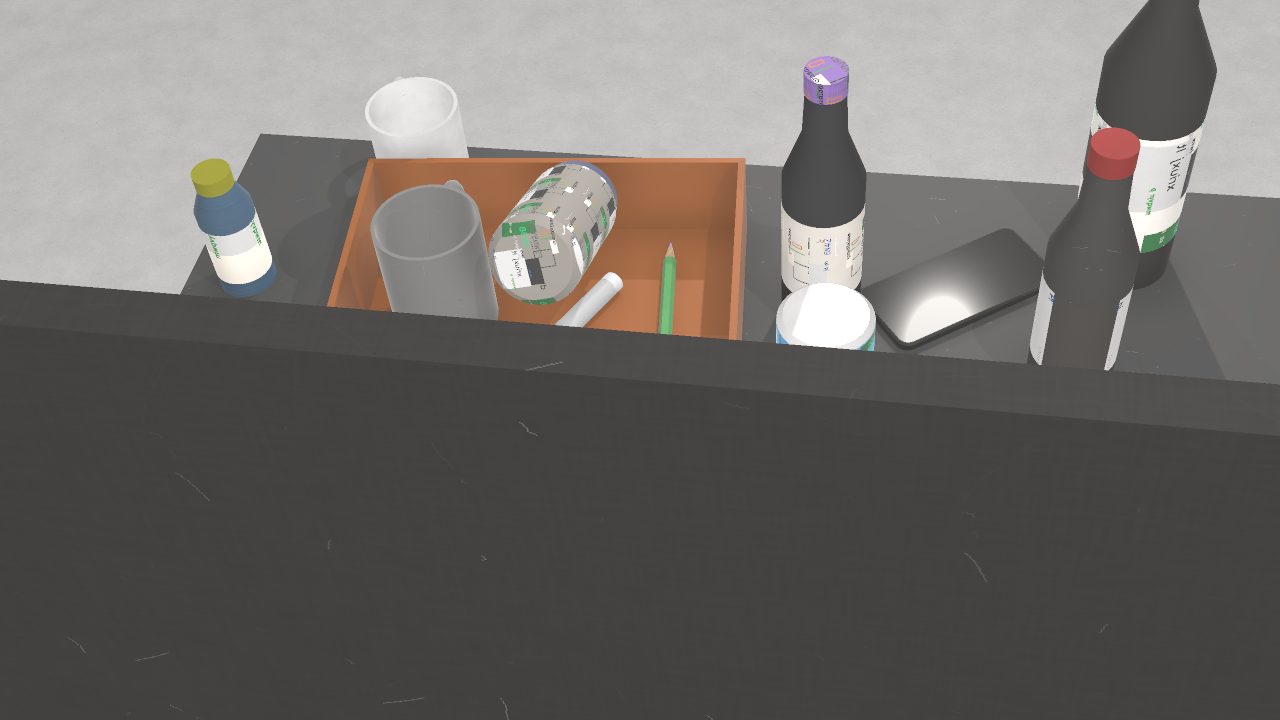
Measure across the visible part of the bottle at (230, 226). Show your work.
Actual size ≈ 4.3 cm
Edges: (203, 237), (257, 217)
Apparent size = √((257 − 203)² + (237 − 217)²) = 58 px
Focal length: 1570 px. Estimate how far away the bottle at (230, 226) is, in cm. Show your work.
Depth = focal length × actual size / apparent size = 1570 × 4.3 / 58 = 116.4 cm
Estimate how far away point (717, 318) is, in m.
1.210
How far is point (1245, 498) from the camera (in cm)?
48.2
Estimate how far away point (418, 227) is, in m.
1.207
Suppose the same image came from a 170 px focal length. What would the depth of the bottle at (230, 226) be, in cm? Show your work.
Depth = focal length × actual size / apparent size = 170 × 4.3 / 58 = 12.6 cm
